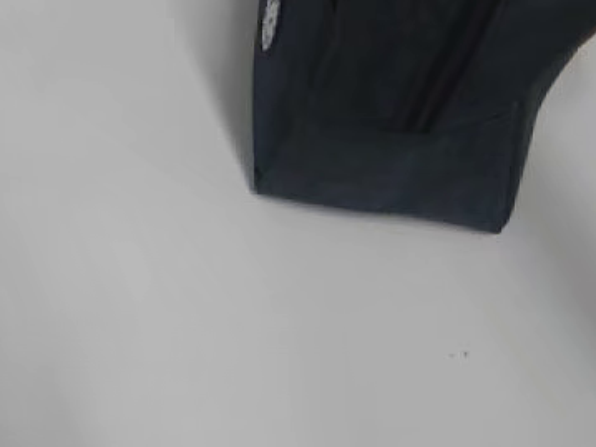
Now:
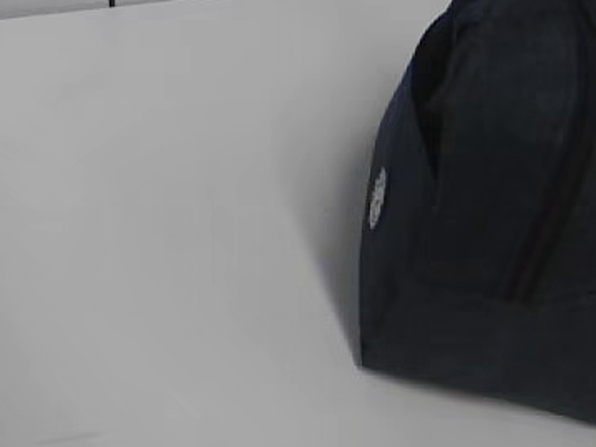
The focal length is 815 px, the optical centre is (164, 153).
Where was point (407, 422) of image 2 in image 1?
[302, 244]
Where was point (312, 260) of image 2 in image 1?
[203, 75]
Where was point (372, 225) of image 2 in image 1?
[265, 47]
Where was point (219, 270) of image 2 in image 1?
[103, 94]
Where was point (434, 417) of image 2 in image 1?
[328, 236]
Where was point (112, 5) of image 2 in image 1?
out of view
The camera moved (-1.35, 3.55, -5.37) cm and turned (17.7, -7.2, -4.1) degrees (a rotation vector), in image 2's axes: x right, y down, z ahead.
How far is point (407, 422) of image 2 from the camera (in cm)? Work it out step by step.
Match in image 1: (302, 244)
Lens distortion: small
Without the rotation = (302, 244) rotated by (-17.7, 7.2, 4.1) degrees = (411, 540)
Parallax in y = 540 - 422 = 118 px
Pixels from centre = 540 - 153 = 387 px
Depth = (focal length × move down - pixels from centre × move ahead) / parallax = (815 × 3.55 - 387 × (-5.37)) / 118 = (2893.25 - (-2078.19)) / 118 = 4971.44 / 118 = 42.1 cm
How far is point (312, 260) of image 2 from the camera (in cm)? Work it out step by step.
Match in image 1: (203, 75)
Lens distortion: small
Without the rotation = (203, 75) rotated by (-17.7, 7.2, 4.1) degrees = (306, 337)
Parallax in y = 337 - 260 = 77 px
Pixels from centre = 337 - 153 = 184 px
Depth = (focal length × move down - pixels from centre × move ahead) / parallax = (815 × 3.55 - 184 × (-5.37)) / 77 = (2893.25 - (-988.08)) / 77 = 3881.33 / 77 = 50.4 cm
